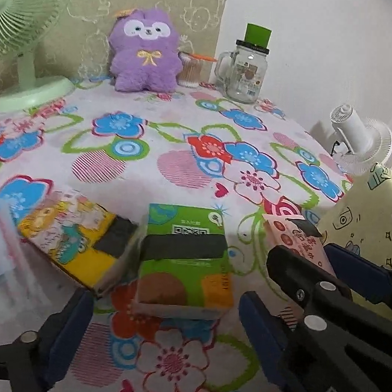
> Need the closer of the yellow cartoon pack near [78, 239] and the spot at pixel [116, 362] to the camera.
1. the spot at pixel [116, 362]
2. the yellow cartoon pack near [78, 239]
1. the spot at pixel [116, 362]
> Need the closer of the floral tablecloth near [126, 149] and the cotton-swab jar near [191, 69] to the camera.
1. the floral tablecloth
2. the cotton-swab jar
1. the floral tablecloth
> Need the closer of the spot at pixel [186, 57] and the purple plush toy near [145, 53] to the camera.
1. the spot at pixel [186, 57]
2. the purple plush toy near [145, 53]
2. the purple plush toy near [145, 53]
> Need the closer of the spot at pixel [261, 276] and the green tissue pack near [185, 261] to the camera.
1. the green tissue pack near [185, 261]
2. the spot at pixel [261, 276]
1. the green tissue pack near [185, 261]
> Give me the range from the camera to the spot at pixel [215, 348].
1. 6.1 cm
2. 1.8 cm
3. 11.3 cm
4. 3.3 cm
3. 11.3 cm
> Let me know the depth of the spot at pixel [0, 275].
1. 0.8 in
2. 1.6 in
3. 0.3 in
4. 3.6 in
4. 3.6 in
